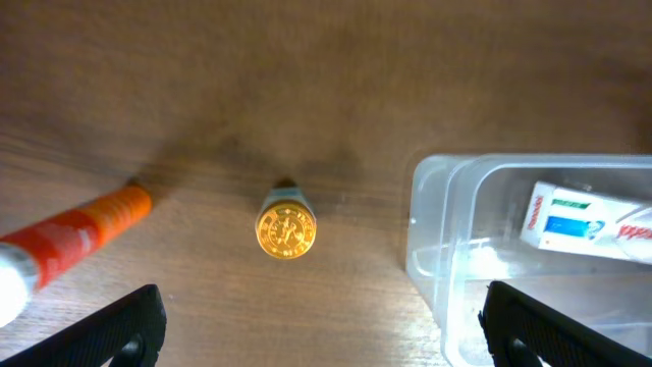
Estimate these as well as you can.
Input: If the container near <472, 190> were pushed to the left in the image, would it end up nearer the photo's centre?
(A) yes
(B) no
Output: (A) yes
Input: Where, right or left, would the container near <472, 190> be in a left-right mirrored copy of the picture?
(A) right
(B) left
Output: (B) left
